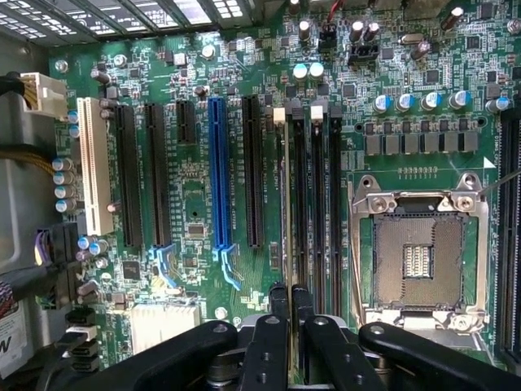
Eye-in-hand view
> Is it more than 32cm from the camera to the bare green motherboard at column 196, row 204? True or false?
False.
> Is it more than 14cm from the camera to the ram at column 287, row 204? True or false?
True.
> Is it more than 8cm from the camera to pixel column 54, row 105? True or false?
True.
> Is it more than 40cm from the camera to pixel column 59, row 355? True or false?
False.
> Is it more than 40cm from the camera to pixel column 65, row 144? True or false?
False.
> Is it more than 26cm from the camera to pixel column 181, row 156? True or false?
False.
